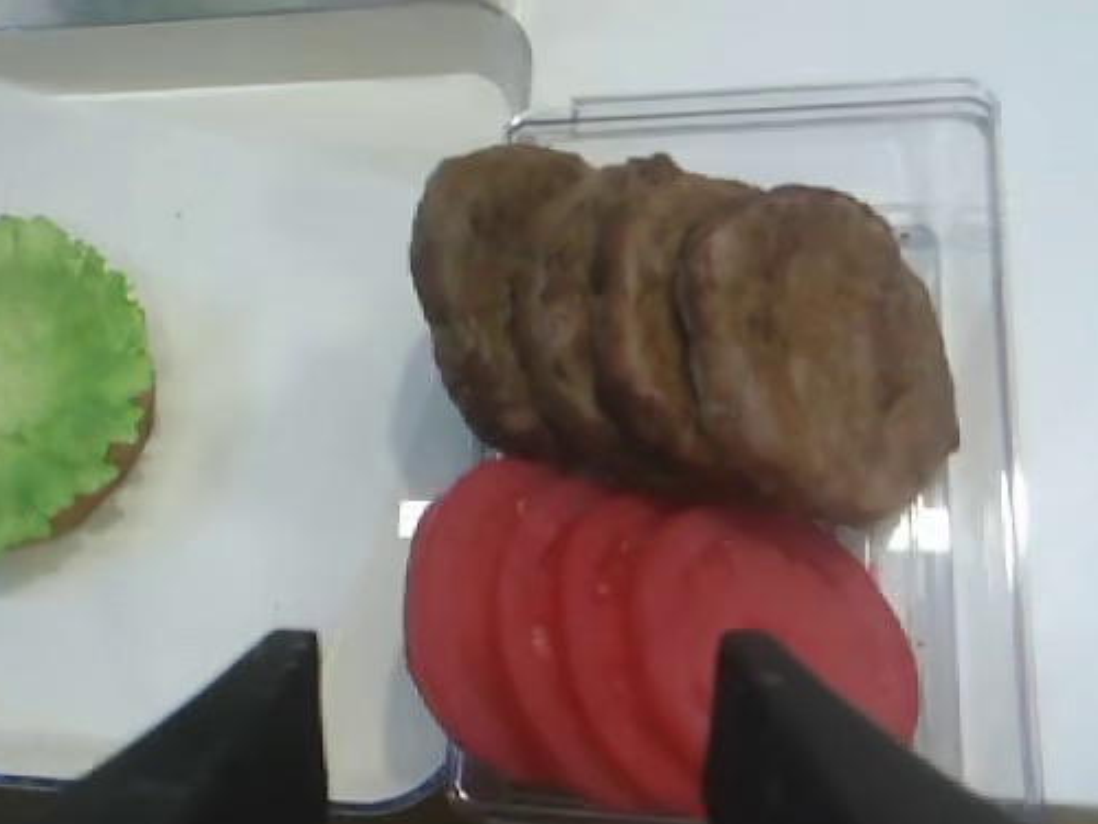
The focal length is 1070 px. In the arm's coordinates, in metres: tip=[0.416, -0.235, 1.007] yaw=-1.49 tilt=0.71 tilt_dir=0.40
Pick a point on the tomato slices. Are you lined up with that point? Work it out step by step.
Tomato slices: pixel (657, 658)
Spot straight below the gripper: (664, 762)
Gap right in the image: about 0.000 m
Gap up in the image: about 0.024 m
Image right, in the arm's axes = (cos(yaw), sin(yaw)) = (cos(-1.49), sin(-1.49)) = (0.081, -0.997)
Image up, in the arm's axes = (-sin(yaw), cos(yaw)) = (0.997, 0.081)
Move = gap right * image right + gap up * image up = 0.000 * (0.081, -0.997) + 0.024 * (0.997, 0.081) = (0.024, 0.002) m
New position = tip + move = (0.416, -0.235) + (0.024, 0.002) = (0.440, -0.233) m
Length of the move = sqrt(0.024^2 + 0.002^2) = 0.024 m
Lined up (within 0.02 m)? 0.024 >= 0.02, so no
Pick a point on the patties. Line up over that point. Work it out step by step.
Patties: pixel (699, 332)
Spot straight below the gripper: (664, 762)
Gap right in the image: about 0.014 m
Gap up in the image: about 0.100 m
Image right, in the arm's axes = (cos(yaw), sin(yaw)) = (cos(-1.49), sin(-1.49)) = (0.081, -0.997)
Image up, in the arm's axes = (-sin(yaw), cos(yaw)) = (0.997, 0.081)
Move = gap right * image right + gap up * image up = 0.014 * (0.081, -0.997) + 0.100 * (0.997, 0.081) = (0.101, -0.006) m
New position = tip + move = (0.416, -0.235) + (0.101, -0.006) = (0.517, -0.241) m
Length of the move = sqrt(0.101^2 + (-0.006)^2) = 0.101 m
Lined up to begin with (within 0.02 m)? 0.101 >= 0.02, so no
